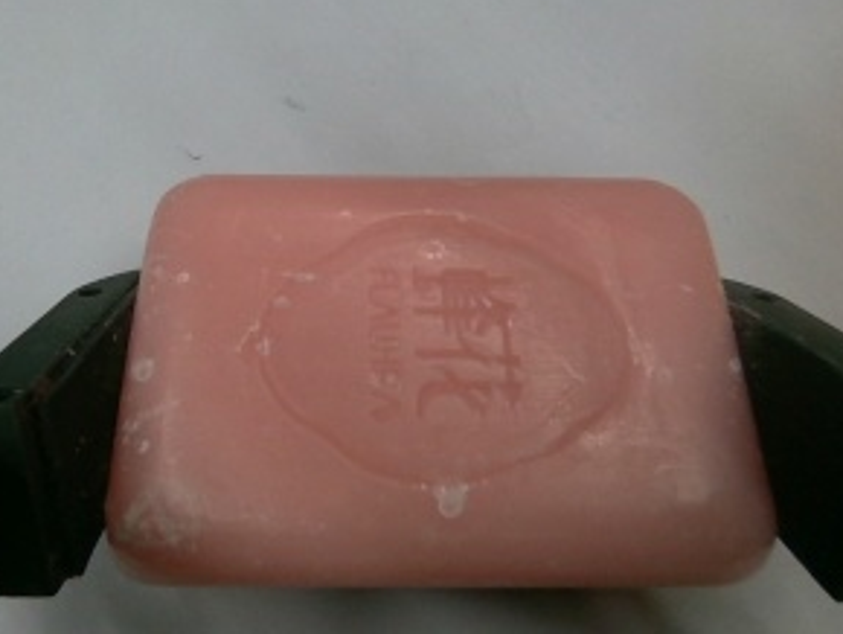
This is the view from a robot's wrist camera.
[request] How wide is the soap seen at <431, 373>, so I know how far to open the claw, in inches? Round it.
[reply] approximately 2 inches
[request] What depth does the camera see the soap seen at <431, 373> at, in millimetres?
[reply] approximately 71 millimetres
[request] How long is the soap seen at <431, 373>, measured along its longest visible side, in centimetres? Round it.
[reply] approximately 7 centimetres
